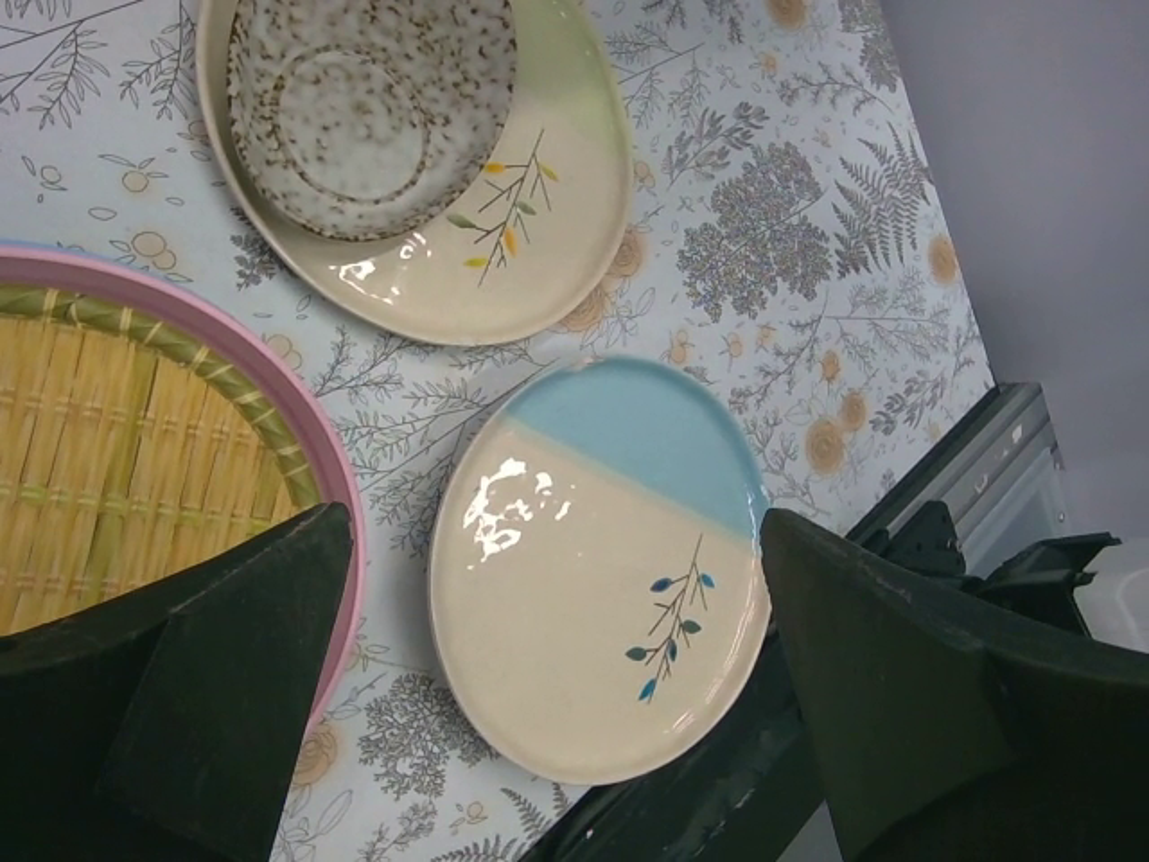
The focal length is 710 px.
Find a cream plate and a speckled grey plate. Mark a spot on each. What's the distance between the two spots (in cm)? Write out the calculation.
Cream plate: pixel (600, 602), depth ≈ 34.4 cm
Speckled grey plate: pixel (368, 106), depth ≈ 30.2 cm
Gap in the image plane ≈ 24.5 cm
Depth gap = 34.4 − 30.2 = 4.2 cm
Distance = √(gap in the image plane² + depth gap²) = √(24.5² + 4.2²) = 24.9 cm
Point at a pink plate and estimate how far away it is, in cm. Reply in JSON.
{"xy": [33, 264], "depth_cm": 20.6}
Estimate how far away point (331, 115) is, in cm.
29.3
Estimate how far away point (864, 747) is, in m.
0.100
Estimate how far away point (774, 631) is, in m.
0.451
